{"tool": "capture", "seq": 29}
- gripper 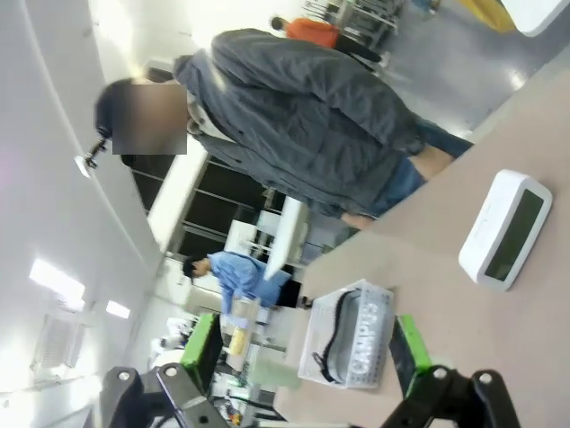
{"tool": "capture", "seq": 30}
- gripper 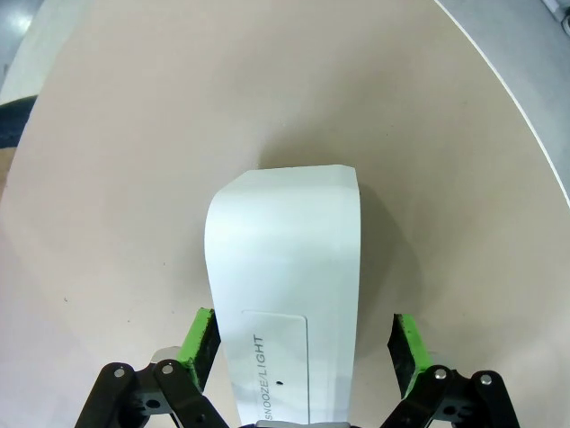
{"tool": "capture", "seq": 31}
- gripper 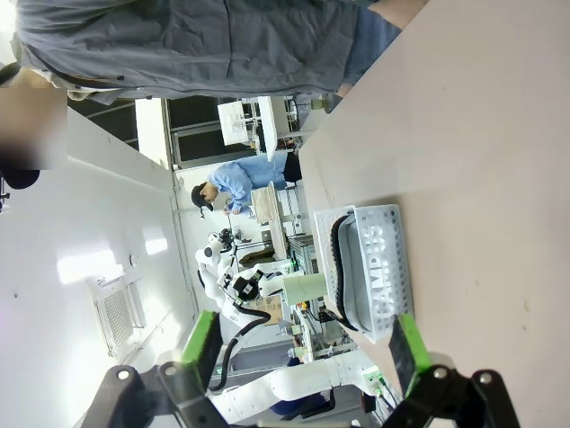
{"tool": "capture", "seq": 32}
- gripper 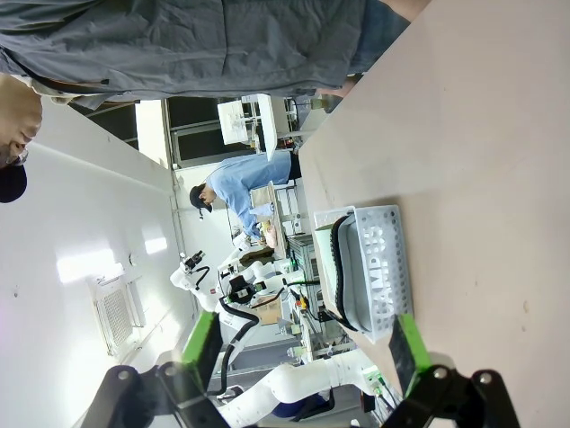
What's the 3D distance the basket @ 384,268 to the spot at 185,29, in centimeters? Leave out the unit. 45
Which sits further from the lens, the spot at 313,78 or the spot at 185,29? spot at 313,78
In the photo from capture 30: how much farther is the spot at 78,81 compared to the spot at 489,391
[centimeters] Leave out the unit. 8
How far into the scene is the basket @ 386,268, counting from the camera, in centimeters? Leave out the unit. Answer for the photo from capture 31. 46
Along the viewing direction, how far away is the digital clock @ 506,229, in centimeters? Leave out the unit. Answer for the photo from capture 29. 30
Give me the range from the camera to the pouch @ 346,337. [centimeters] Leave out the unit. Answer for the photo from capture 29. 59
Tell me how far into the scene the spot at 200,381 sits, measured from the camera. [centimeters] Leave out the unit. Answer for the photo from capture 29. 10
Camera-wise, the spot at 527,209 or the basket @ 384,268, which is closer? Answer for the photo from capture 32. spot at 527,209
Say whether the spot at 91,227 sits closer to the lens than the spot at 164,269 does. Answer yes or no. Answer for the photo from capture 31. Yes.
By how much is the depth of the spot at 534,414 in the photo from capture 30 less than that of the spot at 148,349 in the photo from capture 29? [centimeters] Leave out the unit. 427
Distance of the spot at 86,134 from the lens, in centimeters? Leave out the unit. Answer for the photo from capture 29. 209
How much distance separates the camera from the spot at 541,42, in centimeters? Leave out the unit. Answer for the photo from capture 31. 16
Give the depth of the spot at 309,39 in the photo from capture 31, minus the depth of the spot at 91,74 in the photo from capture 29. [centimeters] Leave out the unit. -139
